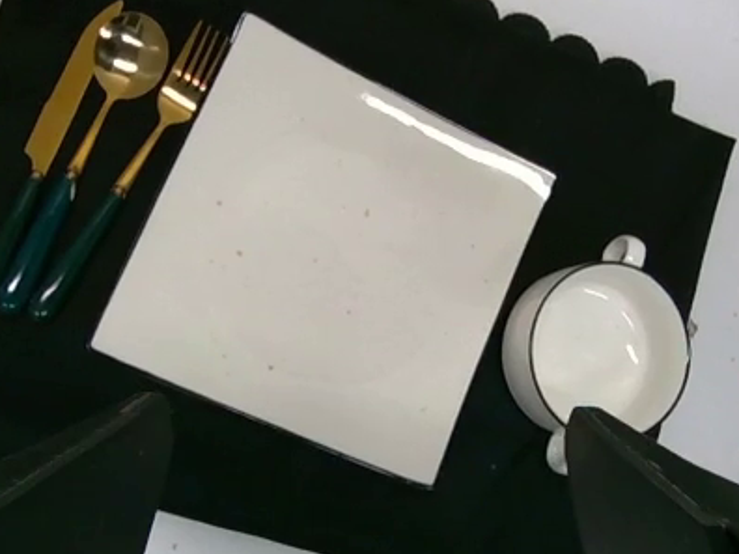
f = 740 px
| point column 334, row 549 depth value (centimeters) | 42 |
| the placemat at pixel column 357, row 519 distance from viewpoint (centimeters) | 43 |
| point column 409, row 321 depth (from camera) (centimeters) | 44 |
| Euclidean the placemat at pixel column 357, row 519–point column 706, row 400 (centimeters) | 26 |
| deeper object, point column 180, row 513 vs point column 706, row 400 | point column 706, row 400 |
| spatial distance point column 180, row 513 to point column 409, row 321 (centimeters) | 17 |
